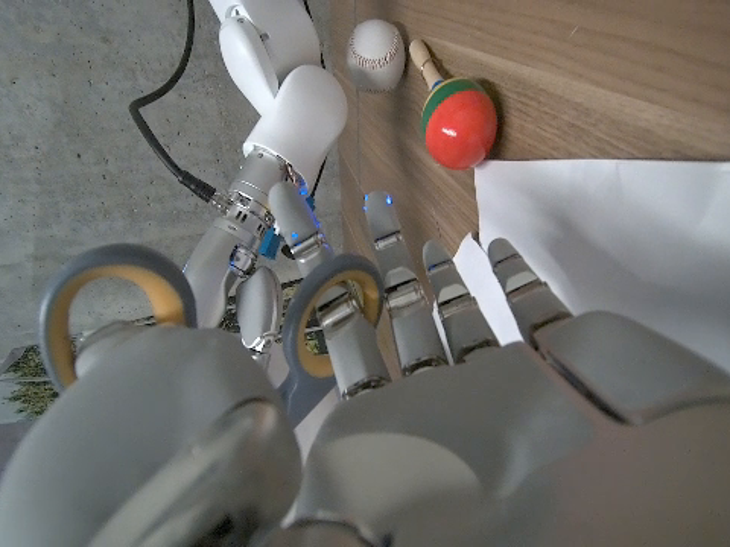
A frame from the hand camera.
Between the maraca at pixel x=458, y=125 and the spot at pixel x=644, y=108, what's closest to the camera?
=> The spot at pixel x=644, y=108
Which is further into the scene, the spot at pixel x=183, y=243 or the spot at pixel x=584, y=79?
=> The spot at pixel x=183, y=243
Estimate how far the spot at pixel x=647, y=28 lies from the maraca at pixel x=458, y=125 in the physical scene. (Unit: inches) Round it.
=> 4 inches
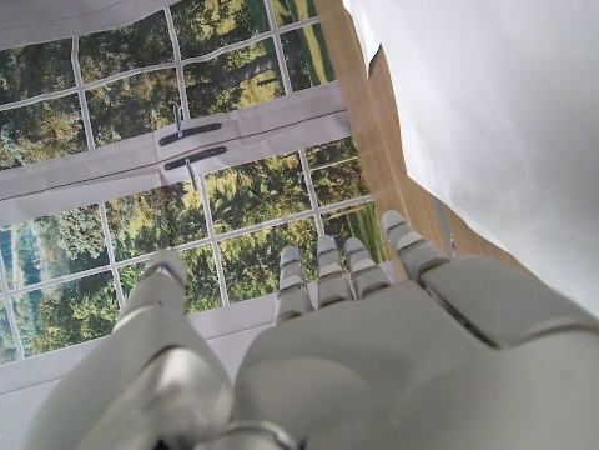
Between the spot at pixel x=146, y=33 and the paper at pixel x=550, y=138, what's closest to the camera?
=> The paper at pixel x=550, y=138
Which is further into the scene, the spot at pixel x=501, y=48 or the spot at pixel x=73, y=204?
=> The spot at pixel x=73, y=204
Estimate how far the paper at pixel x=550, y=138 lies from the spot at pixel x=378, y=225 in the physical scene. (Unit: inches) Round it.
=> 16 inches
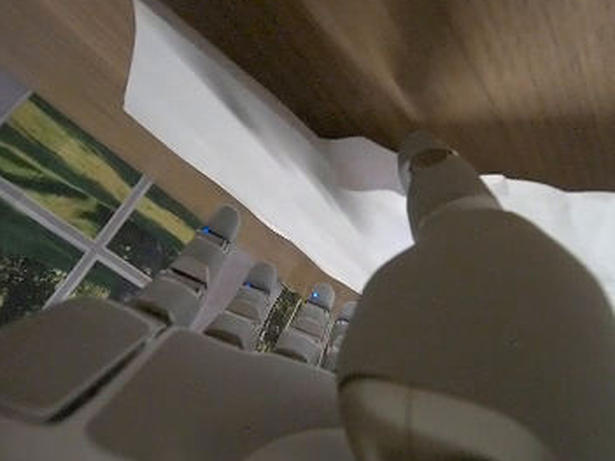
Between the spot at pixel x=486, y=37 and the spot at pixel x=198, y=218, what's closest to the camera?
=> The spot at pixel x=486, y=37
Which is further into the scene, the spot at pixel x=121, y=163 or the spot at pixel x=325, y=88?
=> The spot at pixel x=121, y=163
Estimate how far the spot at pixel x=198, y=218 lies from the spot at pixel x=325, y=88 in the physical scene. (Unit: inches) Round it.
=> 13 inches
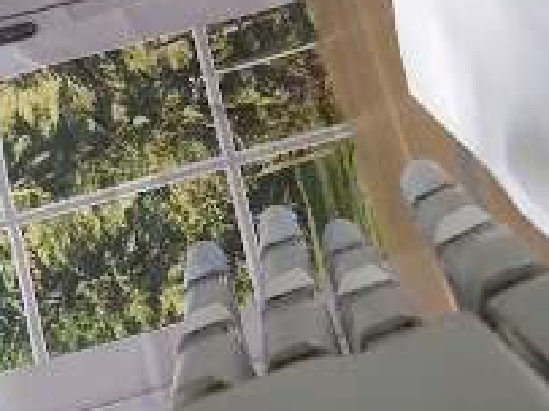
Estimate how far the spot at pixel x=6, y=182 lies from the spot at pixel x=139, y=298 in the physical scene. (Unit: inches) Round it.
=> 6 inches
